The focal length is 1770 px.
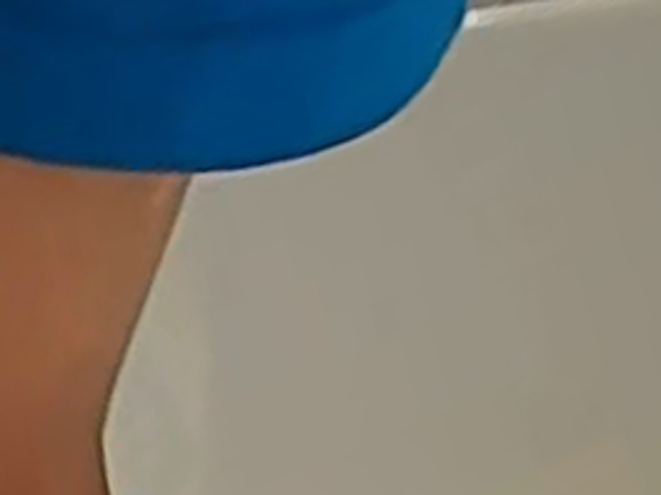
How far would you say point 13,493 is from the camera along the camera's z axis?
299 mm

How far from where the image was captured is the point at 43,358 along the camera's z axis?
0.921ft

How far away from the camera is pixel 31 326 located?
0.28 metres

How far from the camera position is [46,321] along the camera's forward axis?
27.6 cm
